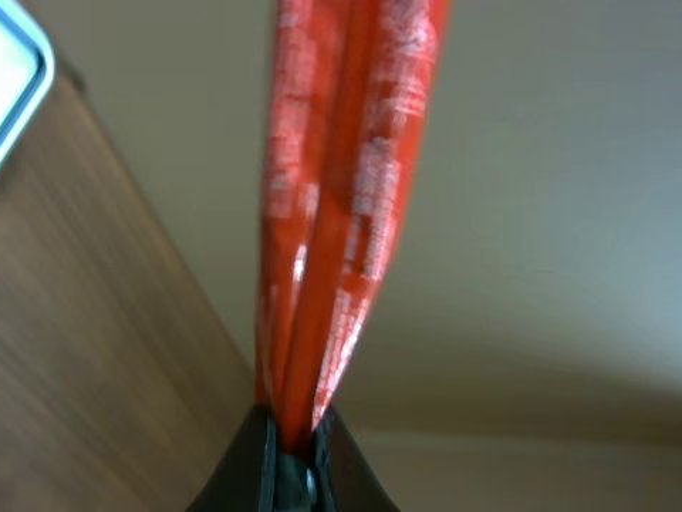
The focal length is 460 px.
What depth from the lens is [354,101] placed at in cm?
8.0

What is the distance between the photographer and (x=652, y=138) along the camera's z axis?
0.39m

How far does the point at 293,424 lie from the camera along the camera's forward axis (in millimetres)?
82

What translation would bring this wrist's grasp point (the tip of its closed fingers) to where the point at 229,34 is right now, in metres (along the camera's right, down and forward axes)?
(-0.083, -0.219, 0.281)

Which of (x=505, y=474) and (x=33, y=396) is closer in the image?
(x=33, y=396)

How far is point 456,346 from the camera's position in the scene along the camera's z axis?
0.62 metres

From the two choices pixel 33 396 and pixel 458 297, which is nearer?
pixel 33 396

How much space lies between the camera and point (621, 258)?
0.48 meters

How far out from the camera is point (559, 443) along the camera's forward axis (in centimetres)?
75.6

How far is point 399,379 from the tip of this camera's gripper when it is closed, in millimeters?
633

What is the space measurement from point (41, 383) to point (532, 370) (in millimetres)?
576

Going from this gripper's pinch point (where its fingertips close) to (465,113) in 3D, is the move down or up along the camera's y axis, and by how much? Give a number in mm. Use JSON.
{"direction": "up", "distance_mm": 154}

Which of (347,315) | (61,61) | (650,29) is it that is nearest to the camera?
(347,315)

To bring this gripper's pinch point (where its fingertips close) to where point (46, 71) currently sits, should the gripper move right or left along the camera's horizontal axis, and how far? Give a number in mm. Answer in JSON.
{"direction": "left", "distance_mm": 189}

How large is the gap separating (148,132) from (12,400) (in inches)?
10.78

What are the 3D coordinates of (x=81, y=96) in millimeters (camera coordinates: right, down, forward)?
(-256, -159, 430)

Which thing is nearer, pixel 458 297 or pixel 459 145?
pixel 459 145

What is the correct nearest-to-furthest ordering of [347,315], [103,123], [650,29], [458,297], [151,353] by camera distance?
[347,315] → [650,29] → [103,123] → [151,353] → [458,297]

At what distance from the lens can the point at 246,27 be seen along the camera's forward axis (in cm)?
37.0

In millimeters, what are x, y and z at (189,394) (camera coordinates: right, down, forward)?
(-196, 180, 580)

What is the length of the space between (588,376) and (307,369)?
653 millimetres

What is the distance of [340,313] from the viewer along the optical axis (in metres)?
0.08

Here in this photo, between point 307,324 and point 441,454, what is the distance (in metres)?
0.80

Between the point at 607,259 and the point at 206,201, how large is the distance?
423 mm

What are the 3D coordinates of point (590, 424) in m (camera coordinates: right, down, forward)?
(0.362, 0.246, 0.710)

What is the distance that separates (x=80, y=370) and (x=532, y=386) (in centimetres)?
57.3

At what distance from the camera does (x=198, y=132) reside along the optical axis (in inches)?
17.55
